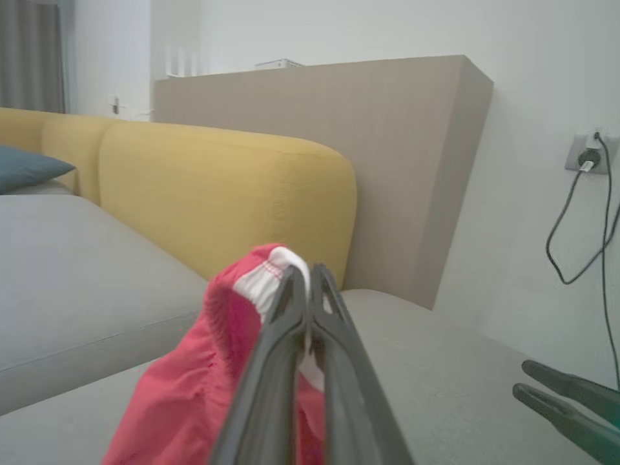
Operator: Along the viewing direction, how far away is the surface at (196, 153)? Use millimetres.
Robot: 810
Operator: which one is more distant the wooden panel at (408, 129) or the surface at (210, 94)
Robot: surface at (210, 94)
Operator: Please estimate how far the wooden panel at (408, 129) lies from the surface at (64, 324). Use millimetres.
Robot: 767
